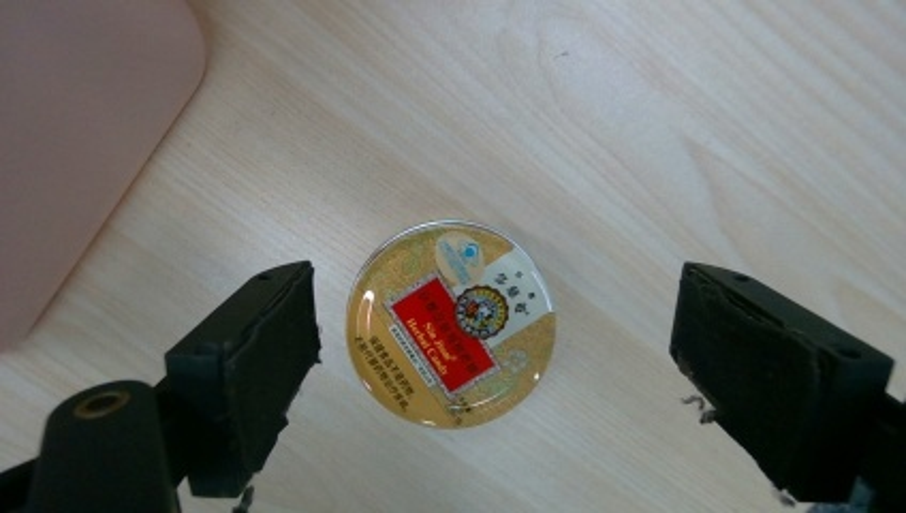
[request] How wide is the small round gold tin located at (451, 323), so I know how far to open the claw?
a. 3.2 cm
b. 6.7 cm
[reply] b.
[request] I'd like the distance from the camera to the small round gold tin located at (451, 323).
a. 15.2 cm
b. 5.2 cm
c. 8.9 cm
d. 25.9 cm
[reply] a.
